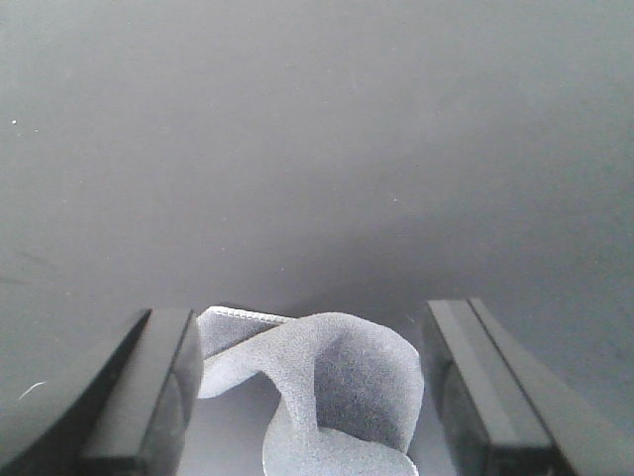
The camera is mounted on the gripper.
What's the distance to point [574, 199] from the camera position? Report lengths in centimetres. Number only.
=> 37.6
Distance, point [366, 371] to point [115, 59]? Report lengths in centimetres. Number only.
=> 37.0
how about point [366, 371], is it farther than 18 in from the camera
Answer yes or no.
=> No
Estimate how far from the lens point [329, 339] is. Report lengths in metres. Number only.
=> 0.263
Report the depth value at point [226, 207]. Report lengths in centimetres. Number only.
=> 39.1
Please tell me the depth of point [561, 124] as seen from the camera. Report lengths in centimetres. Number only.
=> 40.4
